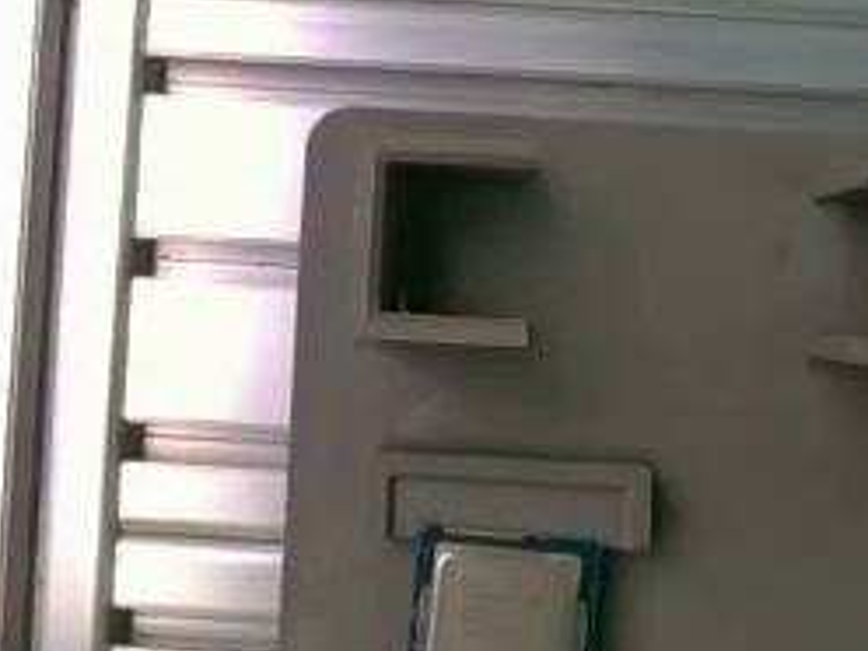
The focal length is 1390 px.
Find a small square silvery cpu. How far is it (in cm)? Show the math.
Location: (502, 603)
Endpoints: (415, 615), (593, 632)
Size in the image = √((593 − 415)² + (632 − 615)²) = 179 px
Physical size ≈ 3.6 cm
Depth = focal length × physical size / size in the image = 1390 × 3.6 / 179 = 28.0 cm
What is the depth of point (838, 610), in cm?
29.2
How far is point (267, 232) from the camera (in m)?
0.30
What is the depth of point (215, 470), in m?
0.30
